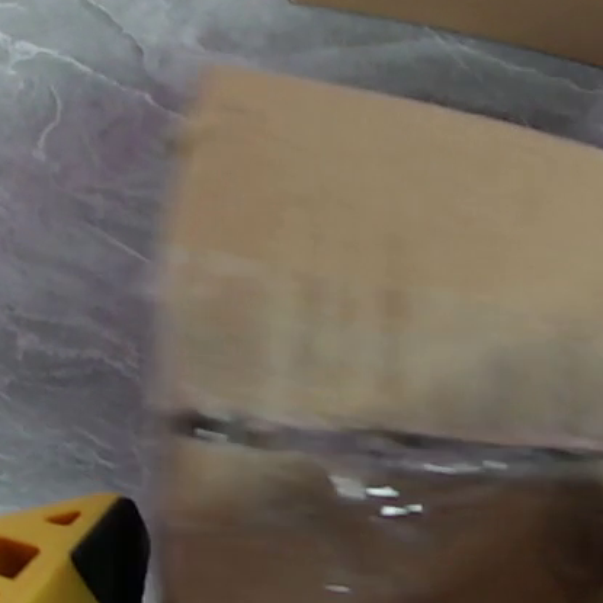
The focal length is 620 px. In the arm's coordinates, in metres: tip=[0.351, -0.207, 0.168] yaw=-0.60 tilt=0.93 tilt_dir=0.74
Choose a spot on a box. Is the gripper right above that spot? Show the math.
Box: pixel (478, 270)
Spot straight below the gripper: (409, 528)
Offset right in the picture ~ 0.010 m
Offset up in the picture ~ 0.043 m
Picture right, in the arm's axes = (cos(yaw), sin(yaw)) = (cos(-0.60), sin(-0.60)) = (0.825, -0.565)
Picture up, in the arm's axes = (-sin(yaw), cos(yaw)) = (0.565, 0.825)
Move = offset right * picture right + offset up * picture up = 0.010 * (0.825, -0.565) + 0.043 * (0.565, 0.825) = (0.033, 0.030) m
Target = tip + move = (0.351, -0.207) + (0.033, 0.030) = (0.384, -0.177) m
Length of the move = sqrt(0.033**2 + 0.030**2) = 0.045 m
Lined up (within 0.02 m)? 0.045 >= 0.02, so no
